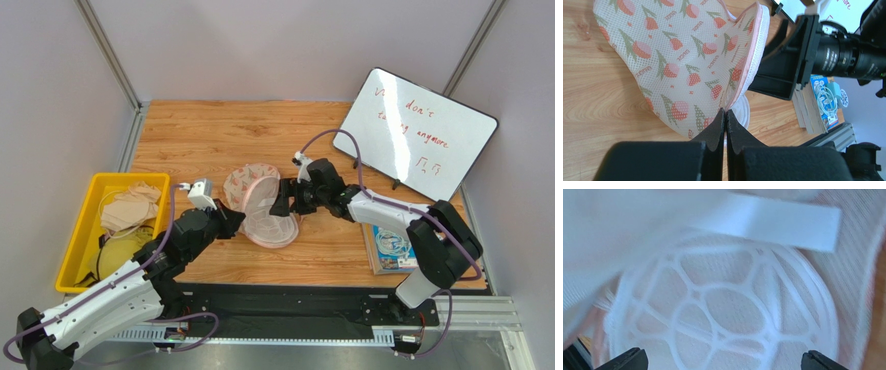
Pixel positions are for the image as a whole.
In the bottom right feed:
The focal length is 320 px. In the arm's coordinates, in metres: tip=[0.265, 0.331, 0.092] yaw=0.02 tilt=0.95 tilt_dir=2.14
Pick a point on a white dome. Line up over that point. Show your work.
White dome: pixel (723, 322)
Going straight down, the gripper lands at: (785, 337)
Error right in the image ≈ -0.044 m
Error up in the image ≈ 0.008 m
Image right, in the arm's axes = (cos(yaw), sin(yaw)) = (cos(0.02), sin(0.02)) = (1.000, 0.020)
Image up, in the arm's axes = (-sin(yaw), cos(yaw)) = (-0.020, 1.000)
Move = error right × image right + error up × image up = -0.044 × (1.000, 0.020) + 0.008 × (-0.020, 1.000) = (-0.044, 0.007) m
New position = tip + move = (0.265, 0.331) + (-0.044, 0.007) = (0.221, 0.338) m
Length of the move = √((-0.044)² + 0.007²) = 0.045 m
Lined up already (within 0.02 m)? 0.045 ≥ 0.02, so no
